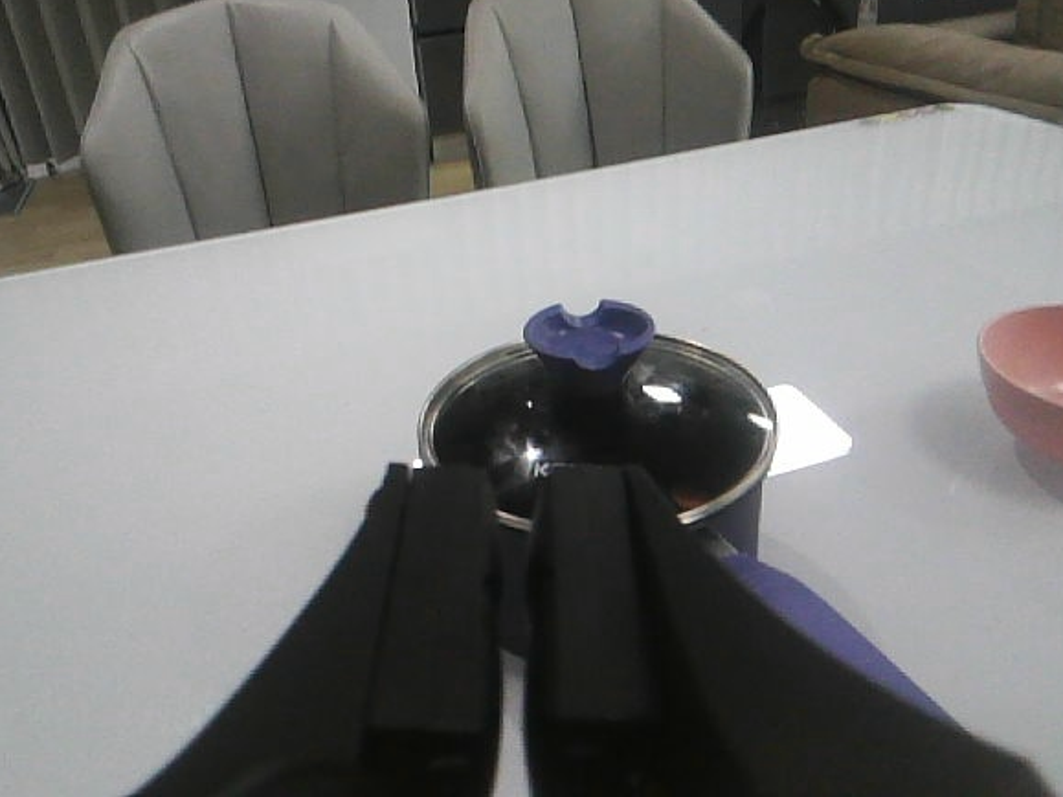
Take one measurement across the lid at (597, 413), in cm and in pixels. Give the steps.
Actual span: about 17.1 cm
Opposite edges: (420, 421), (774, 406)
Span in the image = sqrt((774 - 420)^2 + (421 - 406)^2) = 354 px
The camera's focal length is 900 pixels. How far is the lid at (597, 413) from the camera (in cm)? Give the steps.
Depth = focal length * actual span / span in the image = 900 * 17.1 / 354 = 43.5 cm
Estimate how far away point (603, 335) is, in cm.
41.3
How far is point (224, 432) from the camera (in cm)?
60.7
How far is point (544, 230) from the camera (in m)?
0.88
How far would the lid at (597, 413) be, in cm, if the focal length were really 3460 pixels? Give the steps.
Depth = focal length * actual span / span in the image = 3460 * 17.1 / 354 = 167.1 cm
